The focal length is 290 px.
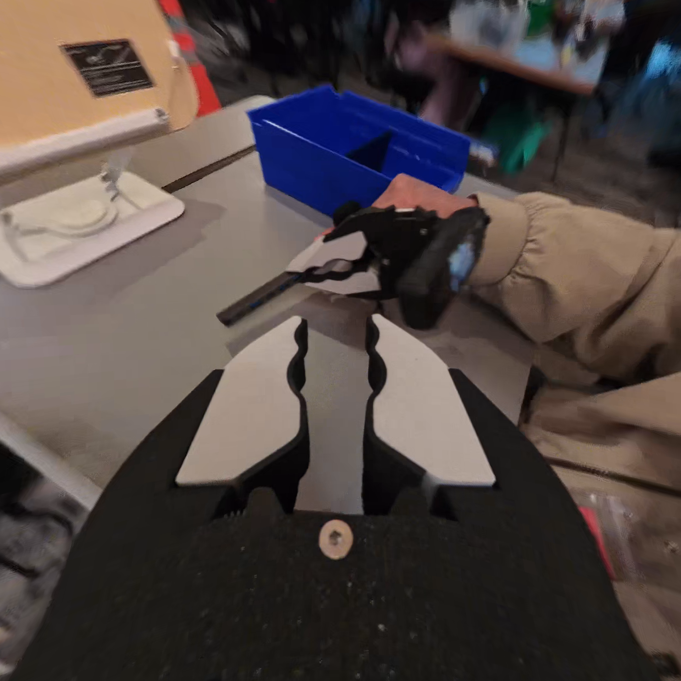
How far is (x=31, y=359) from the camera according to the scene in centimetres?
28.0

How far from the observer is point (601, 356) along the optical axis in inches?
13.47

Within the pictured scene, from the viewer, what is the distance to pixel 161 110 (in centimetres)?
31.5

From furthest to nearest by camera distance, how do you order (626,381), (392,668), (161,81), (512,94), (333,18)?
(333,18) → (512,94) → (626,381) → (161,81) → (392,668)

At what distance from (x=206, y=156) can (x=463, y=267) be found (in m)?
0.54

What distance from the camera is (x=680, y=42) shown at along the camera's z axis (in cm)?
313.2

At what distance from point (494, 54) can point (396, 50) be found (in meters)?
0.71

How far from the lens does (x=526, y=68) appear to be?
3.781 ft

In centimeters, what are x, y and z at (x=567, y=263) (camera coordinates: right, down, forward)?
(23.3, -7.9, 29.4)

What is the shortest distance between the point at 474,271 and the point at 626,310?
0.552ft

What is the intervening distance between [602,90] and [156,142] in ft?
15.04

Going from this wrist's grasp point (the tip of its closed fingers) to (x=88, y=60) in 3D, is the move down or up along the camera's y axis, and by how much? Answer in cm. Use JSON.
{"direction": "up", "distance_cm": 26.4}

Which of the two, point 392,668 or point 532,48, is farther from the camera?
point 532,48

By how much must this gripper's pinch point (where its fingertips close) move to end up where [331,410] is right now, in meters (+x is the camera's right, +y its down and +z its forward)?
(-0.007, 0.080, 0.143)

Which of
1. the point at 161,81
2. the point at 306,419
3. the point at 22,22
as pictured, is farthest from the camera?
the point at 161,81

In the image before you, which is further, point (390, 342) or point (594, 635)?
point (390, 342)

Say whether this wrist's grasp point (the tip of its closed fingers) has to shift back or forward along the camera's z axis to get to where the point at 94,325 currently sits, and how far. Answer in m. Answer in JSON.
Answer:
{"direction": "forward", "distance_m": 0.166}

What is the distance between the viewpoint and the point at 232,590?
0.142 ft

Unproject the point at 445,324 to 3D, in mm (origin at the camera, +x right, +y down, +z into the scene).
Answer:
(134, -20, 365)

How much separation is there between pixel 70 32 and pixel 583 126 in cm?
415.3

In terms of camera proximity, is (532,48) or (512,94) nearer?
(532,48)

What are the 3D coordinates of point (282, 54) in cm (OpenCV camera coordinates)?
(-54.2, -265.2, 265.2)

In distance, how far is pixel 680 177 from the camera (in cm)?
244.1

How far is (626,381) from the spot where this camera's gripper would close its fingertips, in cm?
41.5

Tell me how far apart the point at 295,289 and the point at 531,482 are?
0.34 meters

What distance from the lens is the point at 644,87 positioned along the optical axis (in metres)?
3.49

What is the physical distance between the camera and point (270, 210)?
45.7cm
